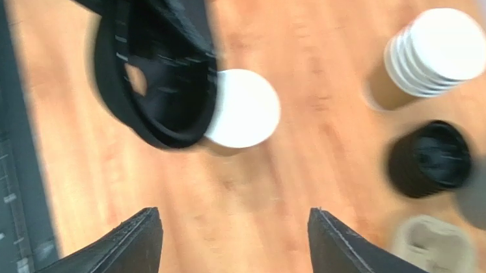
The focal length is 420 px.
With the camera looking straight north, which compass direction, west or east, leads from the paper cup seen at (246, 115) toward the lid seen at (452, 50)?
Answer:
East.
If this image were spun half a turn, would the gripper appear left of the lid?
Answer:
No.
